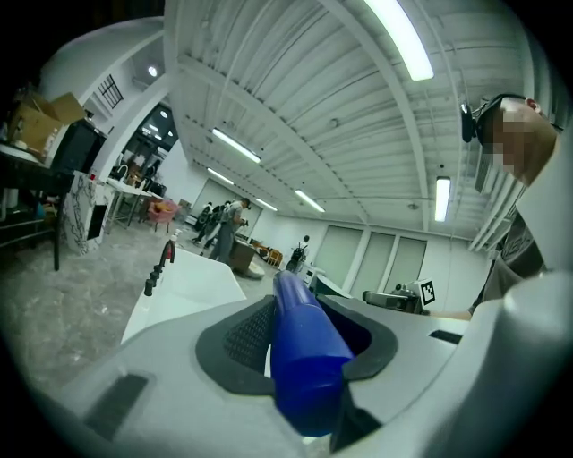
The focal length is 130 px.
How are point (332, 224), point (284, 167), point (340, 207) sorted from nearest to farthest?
point (284, 167), point (340, 207), point (332, 224)

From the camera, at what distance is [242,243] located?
285.5 cm

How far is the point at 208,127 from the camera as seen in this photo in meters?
2.602

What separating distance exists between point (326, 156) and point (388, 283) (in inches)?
135.60

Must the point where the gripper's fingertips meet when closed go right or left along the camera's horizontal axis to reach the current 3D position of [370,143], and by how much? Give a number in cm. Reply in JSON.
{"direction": "right", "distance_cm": 113.5}

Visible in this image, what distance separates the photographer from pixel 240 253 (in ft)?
9.459

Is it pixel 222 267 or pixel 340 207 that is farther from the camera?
pixel 340 207

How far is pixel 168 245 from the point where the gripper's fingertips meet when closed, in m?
0.981

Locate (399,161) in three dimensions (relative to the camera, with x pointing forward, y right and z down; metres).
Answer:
(1.580, 1.635, -1.020)

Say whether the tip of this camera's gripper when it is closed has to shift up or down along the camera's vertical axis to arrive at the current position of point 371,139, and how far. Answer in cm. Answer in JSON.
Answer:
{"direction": "up", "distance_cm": 130.8}

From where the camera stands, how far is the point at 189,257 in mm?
1275

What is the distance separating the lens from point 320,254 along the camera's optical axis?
496.1cm

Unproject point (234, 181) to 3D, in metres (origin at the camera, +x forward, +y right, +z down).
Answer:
(5.200, -2.338, -2.001)

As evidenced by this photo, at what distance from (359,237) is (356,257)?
67.9 centimetres

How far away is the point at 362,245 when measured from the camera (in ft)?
12.667

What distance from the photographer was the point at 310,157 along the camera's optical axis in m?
2.317

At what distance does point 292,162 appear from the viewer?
2964mm

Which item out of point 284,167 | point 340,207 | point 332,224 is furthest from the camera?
point 332,224

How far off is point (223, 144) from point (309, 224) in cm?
411.1

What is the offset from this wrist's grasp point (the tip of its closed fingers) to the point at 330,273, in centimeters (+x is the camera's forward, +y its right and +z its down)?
(428.4, 136.0, 145.0)

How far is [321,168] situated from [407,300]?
2.679m

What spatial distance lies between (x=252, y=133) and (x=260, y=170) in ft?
5.016

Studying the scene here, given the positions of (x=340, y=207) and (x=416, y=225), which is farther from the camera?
(x=340, y=207)

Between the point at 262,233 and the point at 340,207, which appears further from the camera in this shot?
the point at 262,233

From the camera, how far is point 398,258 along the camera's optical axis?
3002 millimetres

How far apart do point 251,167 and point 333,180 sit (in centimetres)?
268.1

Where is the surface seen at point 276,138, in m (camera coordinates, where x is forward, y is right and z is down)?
(2.348, -0.281, -1.785)
